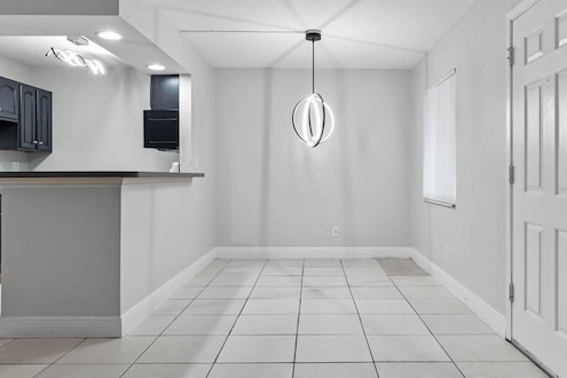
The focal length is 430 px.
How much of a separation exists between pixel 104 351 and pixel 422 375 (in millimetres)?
1872

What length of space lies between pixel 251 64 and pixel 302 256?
2521 millimetres

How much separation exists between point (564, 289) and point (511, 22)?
1.65 m

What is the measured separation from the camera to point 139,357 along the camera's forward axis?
2.64 meters

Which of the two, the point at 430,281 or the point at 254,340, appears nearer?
the point at 254,340

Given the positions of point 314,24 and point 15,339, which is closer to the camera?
point 15,339

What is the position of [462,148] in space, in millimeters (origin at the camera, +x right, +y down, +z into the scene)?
(1532, -348, 3595)

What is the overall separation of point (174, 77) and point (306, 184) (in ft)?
6.81

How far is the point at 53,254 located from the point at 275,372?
1.68 metres

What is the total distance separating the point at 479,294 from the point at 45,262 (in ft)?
10.0

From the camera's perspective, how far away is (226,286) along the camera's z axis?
14.0 ft

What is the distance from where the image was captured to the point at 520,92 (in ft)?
8.20

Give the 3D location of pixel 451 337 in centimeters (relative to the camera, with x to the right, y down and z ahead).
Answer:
(111, 97, 281)

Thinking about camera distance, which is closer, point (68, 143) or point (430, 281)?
point (430, 281)

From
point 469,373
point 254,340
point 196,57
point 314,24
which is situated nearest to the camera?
point 469,373

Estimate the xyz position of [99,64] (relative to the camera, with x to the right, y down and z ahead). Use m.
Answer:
(-1.93, -1.31, 4.65)

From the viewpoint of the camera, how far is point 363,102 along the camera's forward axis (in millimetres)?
5550

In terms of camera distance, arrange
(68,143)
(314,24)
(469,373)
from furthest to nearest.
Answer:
(68,143) > (314,24) > (469,373)

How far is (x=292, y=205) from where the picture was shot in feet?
18.5

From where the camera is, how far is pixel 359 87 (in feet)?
18.2

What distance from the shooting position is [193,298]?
12.7 ft

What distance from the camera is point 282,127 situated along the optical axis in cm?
560

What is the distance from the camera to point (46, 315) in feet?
9.83
